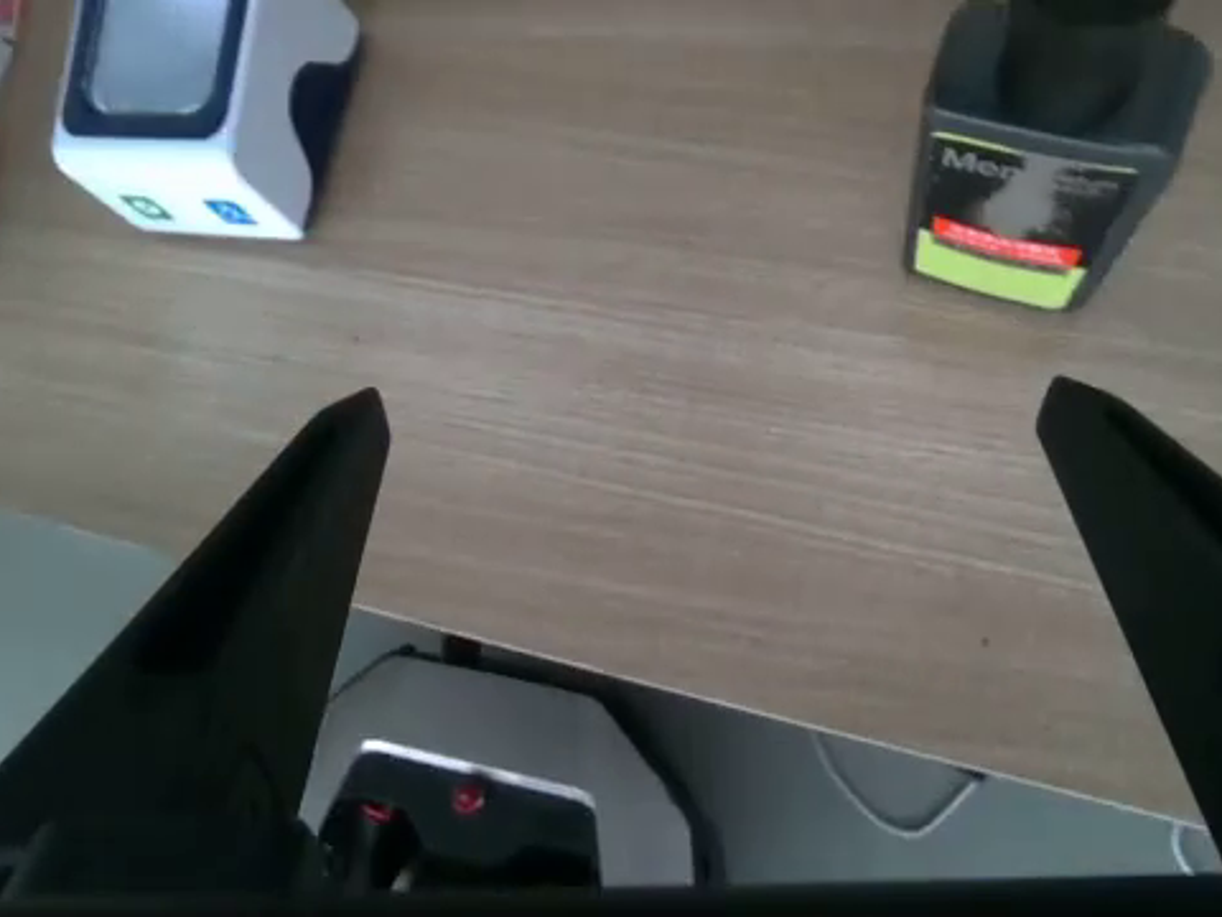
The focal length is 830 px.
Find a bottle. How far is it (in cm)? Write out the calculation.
Position in the image: (1070, 77)
Edge pixels: (926, 104), (1171, 174)
Size in pixels = √((1171 - 926)² + (174 - 104)²) = 255 px
Actual size ≈ 6.3 cm
Distance = focal length · actual size / size in pixels = 830 · 6.3 / 255 = 20.5 cm
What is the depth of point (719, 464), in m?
0.313
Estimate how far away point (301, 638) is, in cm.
9.2
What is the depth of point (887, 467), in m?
0.300
